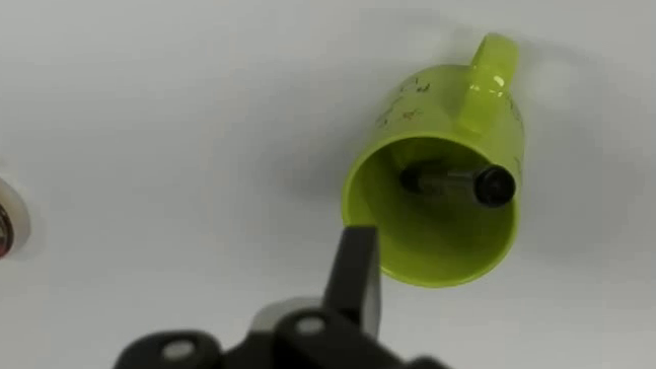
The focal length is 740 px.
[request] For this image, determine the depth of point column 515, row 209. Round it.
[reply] 13 inches.
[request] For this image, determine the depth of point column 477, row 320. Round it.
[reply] 20 inches.
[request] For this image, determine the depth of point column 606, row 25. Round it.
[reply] 15 inches.
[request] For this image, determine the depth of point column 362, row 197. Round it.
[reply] 15 inches.
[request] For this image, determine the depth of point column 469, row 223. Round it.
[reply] 16 inches.
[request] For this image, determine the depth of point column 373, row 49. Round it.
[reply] 17 inches.
